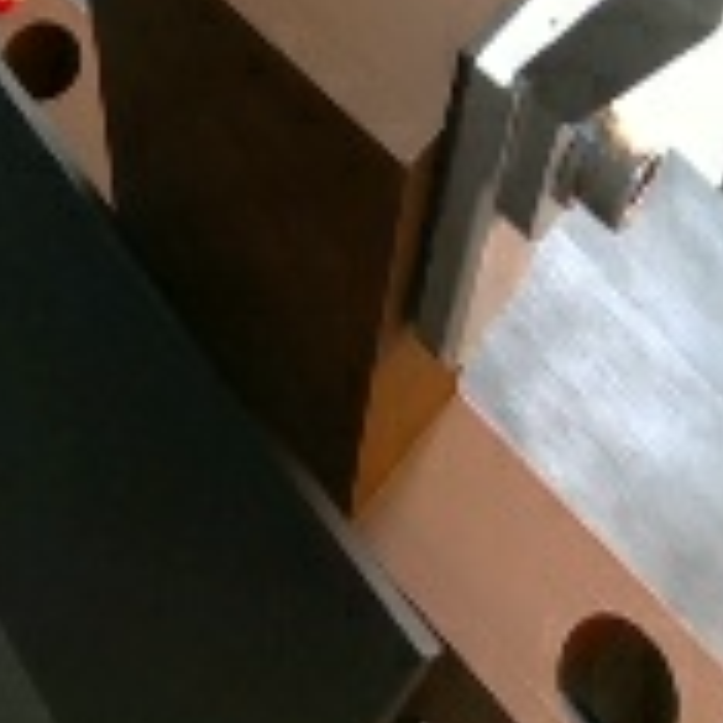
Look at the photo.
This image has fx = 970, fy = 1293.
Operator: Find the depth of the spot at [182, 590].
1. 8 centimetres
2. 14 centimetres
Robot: 2.
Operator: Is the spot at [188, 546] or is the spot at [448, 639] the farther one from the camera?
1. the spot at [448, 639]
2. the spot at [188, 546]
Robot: 1.
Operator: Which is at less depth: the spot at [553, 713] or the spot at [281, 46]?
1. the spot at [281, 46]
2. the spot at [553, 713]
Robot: 1.
